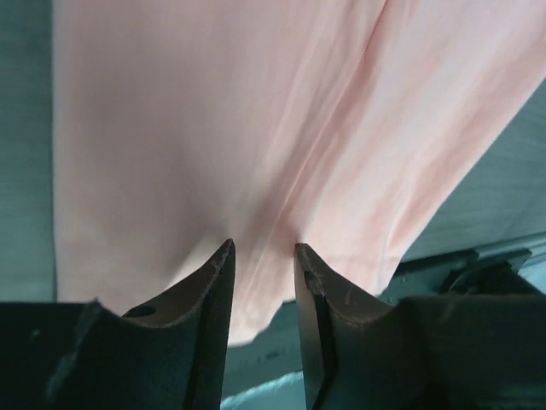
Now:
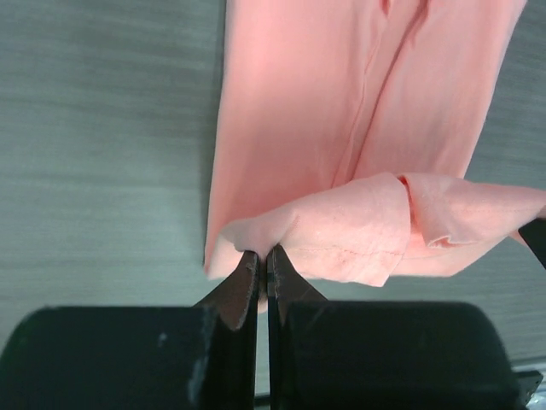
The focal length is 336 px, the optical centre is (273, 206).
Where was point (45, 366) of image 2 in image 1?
on the gripper
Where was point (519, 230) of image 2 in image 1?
moved
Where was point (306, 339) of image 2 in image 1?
on the gripper
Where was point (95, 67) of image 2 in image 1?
out of view
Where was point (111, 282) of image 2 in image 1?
out of view
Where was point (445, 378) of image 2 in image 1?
on the gripper
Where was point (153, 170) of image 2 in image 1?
out of view
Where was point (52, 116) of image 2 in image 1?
out of view
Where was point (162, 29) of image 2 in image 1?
out of view
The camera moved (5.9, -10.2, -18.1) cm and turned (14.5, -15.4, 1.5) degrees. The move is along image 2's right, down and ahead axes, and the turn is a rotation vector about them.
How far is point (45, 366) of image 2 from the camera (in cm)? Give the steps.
Match in image 1: it moves with the camera, so can't triangulate
Estimated depth ≈ 3.0 cm
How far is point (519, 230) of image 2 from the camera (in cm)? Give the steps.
Match in image 1: it moved, so can't triangulate
Estimated depth ≈ 21.1 cm
